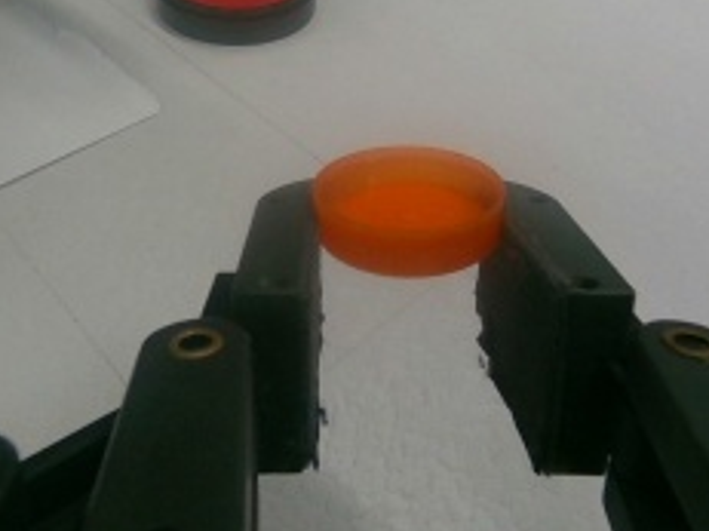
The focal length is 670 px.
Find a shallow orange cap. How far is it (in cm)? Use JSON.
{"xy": [409, 201], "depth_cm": 11.0}
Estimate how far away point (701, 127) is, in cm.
25.1
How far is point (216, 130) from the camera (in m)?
0.232
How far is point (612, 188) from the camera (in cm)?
22.4
